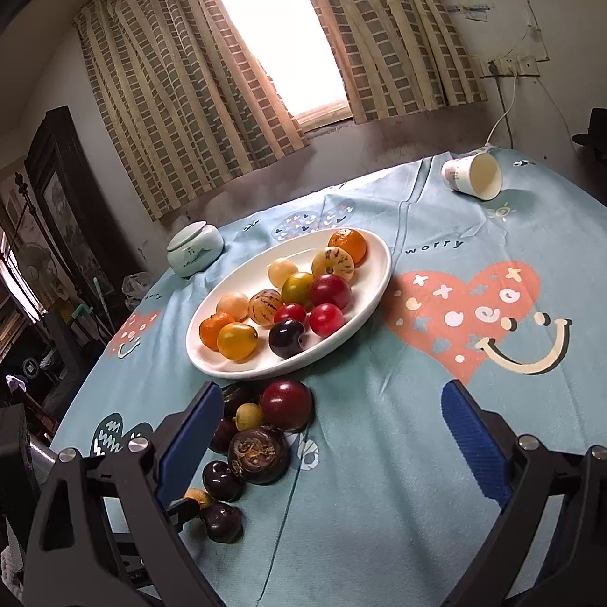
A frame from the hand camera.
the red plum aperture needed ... 41 mm
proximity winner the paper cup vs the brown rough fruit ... the brown rough fruit
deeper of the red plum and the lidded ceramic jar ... the lidded ceramic jar
